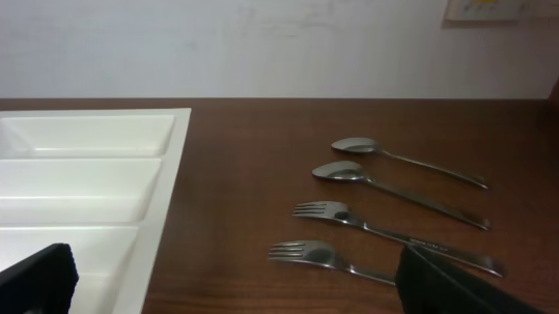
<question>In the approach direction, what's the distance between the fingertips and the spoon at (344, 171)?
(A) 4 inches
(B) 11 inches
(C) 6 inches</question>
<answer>B</answer>
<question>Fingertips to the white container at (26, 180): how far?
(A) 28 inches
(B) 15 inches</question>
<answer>B</answer>
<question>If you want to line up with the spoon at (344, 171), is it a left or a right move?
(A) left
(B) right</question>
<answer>B</answer>
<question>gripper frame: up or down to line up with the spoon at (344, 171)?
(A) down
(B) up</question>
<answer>A</answer>
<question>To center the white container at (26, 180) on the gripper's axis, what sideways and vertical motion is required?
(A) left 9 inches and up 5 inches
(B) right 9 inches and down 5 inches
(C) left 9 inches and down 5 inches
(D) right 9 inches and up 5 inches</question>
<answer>C</answer>
